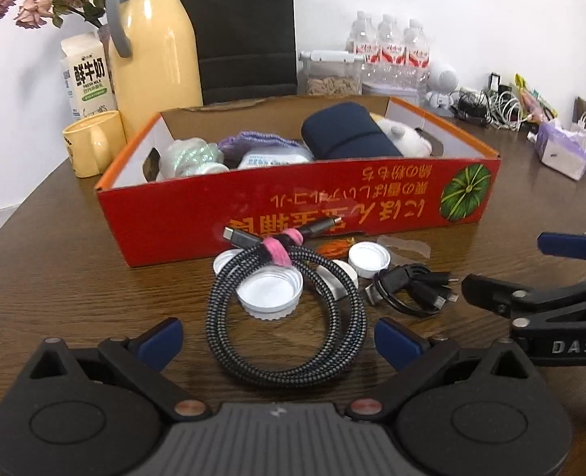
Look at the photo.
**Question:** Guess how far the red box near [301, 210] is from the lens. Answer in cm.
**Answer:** I'd say 20.8 cm.

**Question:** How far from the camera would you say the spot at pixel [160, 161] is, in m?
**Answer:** I'd estimate 0.281 m.

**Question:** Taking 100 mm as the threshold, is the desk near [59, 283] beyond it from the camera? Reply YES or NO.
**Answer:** YES

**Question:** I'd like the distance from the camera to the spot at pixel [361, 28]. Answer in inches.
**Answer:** I'd estimate 20.6 in.

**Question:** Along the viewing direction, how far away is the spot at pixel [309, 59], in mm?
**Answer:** It's roughly 469 mm from the lens.

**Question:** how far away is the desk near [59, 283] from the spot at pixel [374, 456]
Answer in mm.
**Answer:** That's roughly 262 mm.

